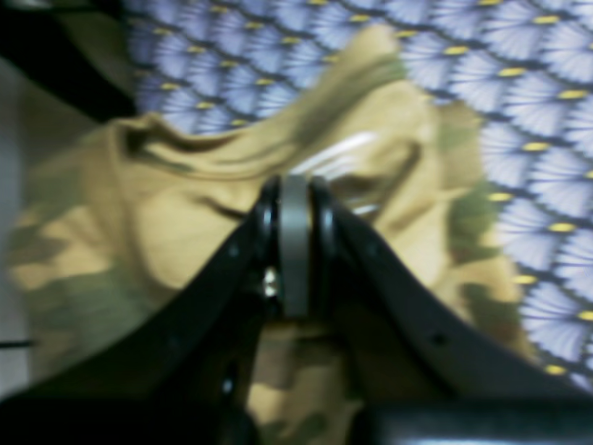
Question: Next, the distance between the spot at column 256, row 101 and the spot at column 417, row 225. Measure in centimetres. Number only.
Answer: 11

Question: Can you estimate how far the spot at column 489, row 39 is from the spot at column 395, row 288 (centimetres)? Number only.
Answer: 15

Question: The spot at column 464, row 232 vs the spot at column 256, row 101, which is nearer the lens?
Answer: spot at column 464, row 232

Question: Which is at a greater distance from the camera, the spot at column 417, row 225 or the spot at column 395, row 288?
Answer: spot at column 417, row 225

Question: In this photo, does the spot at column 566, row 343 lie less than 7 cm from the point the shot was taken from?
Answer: No.

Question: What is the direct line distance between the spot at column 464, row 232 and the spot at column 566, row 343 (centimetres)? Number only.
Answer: 6

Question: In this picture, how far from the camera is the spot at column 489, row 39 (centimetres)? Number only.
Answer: 16

